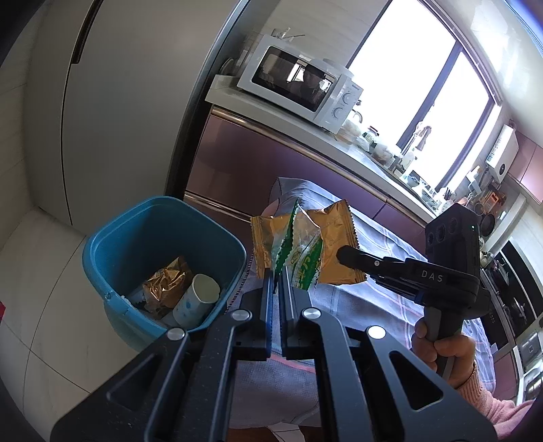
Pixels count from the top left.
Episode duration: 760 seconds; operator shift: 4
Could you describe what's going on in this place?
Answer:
This is a kitchen where someone is using a black hand-held gripper to hold a crumpled packet above a cloth-covered surface. A rounded tub with a few items in it sits to the left. Behind them are a long counter with a microwave-like appliance and bright windows in a sloped wall.
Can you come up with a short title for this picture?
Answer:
A good title would be "Picking Up a Packet in the Kitchen".
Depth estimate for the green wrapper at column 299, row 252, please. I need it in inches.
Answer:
5.3 inches.
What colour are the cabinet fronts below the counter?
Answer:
The cabinet fronts are a dark purplish brown.
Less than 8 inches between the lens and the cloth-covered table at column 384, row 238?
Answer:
No.
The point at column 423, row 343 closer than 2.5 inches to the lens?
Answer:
No.
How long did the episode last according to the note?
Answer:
The episode lasted 760 seconds.
